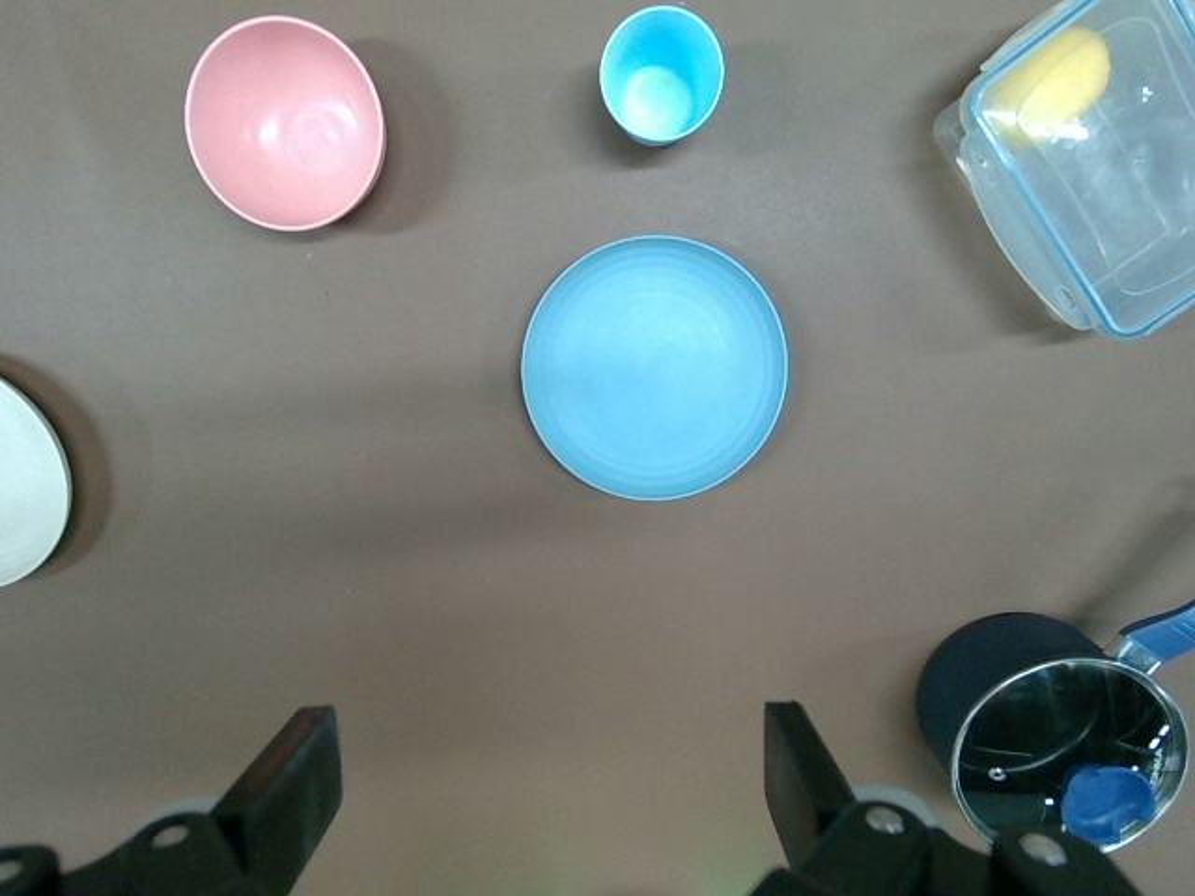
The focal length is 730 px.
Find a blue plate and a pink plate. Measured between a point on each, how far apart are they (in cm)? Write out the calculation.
Blue plate: at (654, 350), depth ≈ 55.9 cm
Pink plate: at (284, 107), depth ≈ 52.0 cm
Difference in the image plane ≈ 32.1 cm
Depth difference = 55.9 − 52.0 = 3.9 cm
Total distance = √(difference in the image plane² + depth difference²) = √(32.1² + 3.9²) = 32.3 cm
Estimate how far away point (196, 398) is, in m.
0.584
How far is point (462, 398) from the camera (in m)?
0.575
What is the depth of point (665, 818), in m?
0.650
